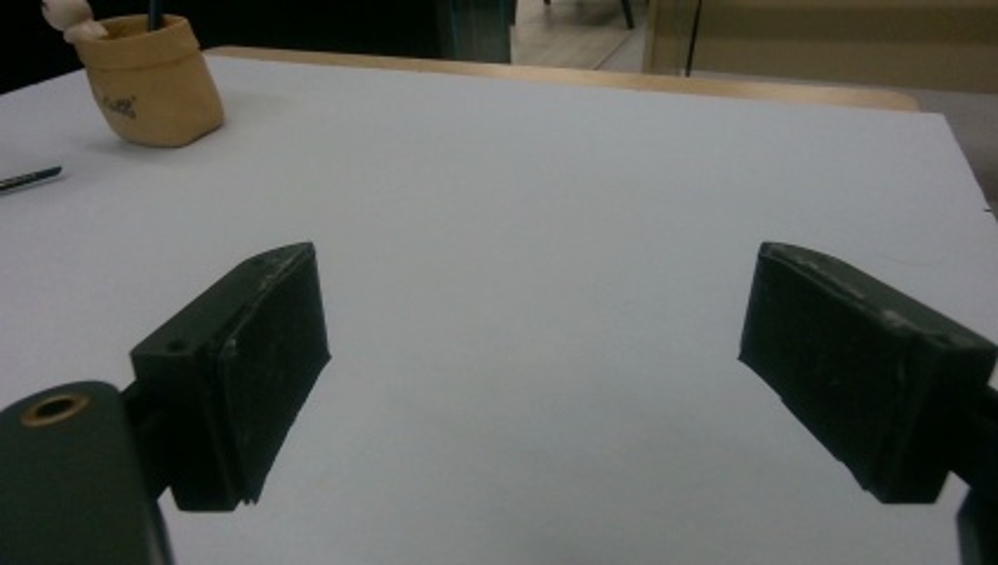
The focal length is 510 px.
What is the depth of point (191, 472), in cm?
6.9
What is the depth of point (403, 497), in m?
0.157
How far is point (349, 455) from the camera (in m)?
0.170
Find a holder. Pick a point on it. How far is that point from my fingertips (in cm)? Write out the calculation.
Where the fingertips would meet: at (538, 312), depth ≈ 11.2 cm
Holder: at (154, 81), depth ≈ 35.0 cm
Forward = object depth - fingertip depth = 35.0 - 11.2 = 23.8 cm
Right of the fingertips ≈ -24.6 cm
Down from the fingertips ≈ -14.5 cm
Total distance = √(forward² + right² + down²) = √(23.8² + (-24.6)² + (-14.5)²) = 37.2 cm
